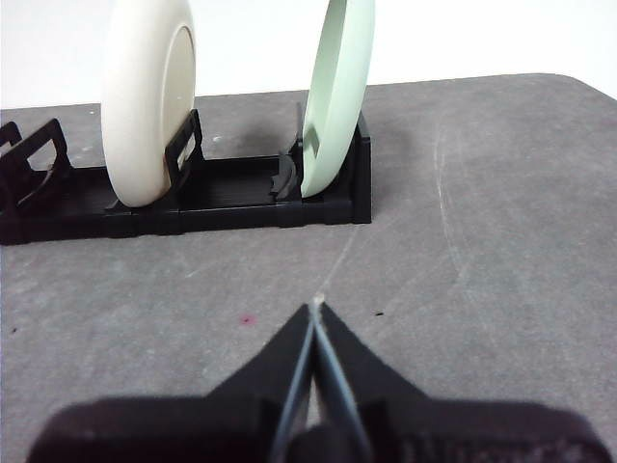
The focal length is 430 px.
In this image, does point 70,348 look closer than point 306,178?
Yes

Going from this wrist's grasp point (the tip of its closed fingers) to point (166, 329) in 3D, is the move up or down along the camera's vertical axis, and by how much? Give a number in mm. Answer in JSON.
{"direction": "down", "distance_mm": 41}

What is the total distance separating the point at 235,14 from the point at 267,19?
0.05 metres

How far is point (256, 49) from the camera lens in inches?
26.95

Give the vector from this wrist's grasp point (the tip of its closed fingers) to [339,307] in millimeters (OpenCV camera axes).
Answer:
(17, 28, 170)

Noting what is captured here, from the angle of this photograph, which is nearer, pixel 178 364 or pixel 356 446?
pixel 356 446

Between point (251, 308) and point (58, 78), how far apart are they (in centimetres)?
60.8

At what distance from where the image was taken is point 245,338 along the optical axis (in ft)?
0.94

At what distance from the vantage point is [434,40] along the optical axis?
0.68 m

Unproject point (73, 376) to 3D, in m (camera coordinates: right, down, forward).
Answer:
(-0.148, 0.090, 0.267)

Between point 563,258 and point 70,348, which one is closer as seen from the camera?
point 70,348

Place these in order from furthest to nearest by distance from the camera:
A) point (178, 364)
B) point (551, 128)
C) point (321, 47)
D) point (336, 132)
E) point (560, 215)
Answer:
point (551, 128) > point (321, 47) > point (560, 215) > point (336, 132) > point (178, 364)

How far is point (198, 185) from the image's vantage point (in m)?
0.45

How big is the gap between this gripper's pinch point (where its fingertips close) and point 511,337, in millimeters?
190

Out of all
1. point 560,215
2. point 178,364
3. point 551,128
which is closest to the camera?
point 178,364

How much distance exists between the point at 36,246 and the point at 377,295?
0.997 feet

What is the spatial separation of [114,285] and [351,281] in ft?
0.60

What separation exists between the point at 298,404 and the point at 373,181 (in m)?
0.37

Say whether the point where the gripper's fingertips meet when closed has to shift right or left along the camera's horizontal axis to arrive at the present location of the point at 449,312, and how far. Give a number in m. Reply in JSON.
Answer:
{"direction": "right", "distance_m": 0.090}

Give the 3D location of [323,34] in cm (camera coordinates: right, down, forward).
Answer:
(0.7, -19.7, 43.9)

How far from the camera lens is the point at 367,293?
1.028 ft

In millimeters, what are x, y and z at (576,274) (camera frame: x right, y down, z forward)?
(188, 32, 316)

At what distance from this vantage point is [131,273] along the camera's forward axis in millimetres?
347

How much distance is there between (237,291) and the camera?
12.73 inches

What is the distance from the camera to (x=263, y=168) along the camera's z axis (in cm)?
47.3

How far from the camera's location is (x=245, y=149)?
0.54 m

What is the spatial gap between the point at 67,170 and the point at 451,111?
48.4cm
